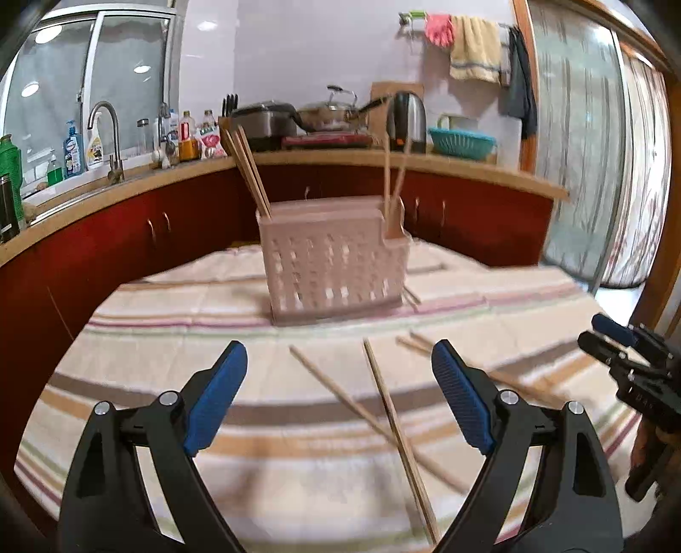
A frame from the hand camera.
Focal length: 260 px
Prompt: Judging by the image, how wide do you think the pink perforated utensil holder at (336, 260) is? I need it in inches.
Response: 6.9 inches

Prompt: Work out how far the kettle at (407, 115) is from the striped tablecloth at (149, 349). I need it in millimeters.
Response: 899 millimeters

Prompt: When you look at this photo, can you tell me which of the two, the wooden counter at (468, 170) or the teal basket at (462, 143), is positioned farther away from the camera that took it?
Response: the teal basket

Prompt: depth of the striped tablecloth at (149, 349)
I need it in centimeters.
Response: 27.3 centimeters

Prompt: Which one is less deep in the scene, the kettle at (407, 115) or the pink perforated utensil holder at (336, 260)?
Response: the pink perforated utensil holder

